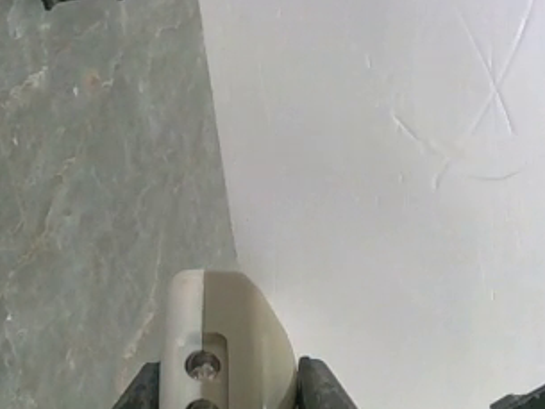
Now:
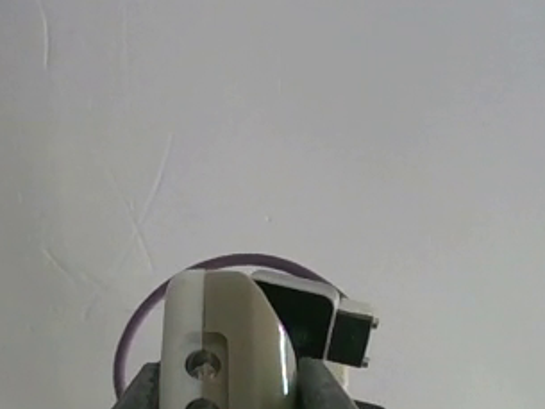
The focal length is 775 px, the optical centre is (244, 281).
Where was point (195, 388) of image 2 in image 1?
moved
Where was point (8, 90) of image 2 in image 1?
out of view
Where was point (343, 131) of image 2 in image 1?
out of view
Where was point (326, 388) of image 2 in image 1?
on the gripper
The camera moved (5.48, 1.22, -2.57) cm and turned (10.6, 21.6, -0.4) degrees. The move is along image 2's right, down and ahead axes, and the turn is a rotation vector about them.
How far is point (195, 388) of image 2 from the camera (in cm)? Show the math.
In image 1: it moved, so can't triangulate
Estimated depth ≈ 11.3 cm
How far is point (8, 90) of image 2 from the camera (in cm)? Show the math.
In image 1: out of view, so can't triangulate
Estimated depth ≈ 68.3 cm
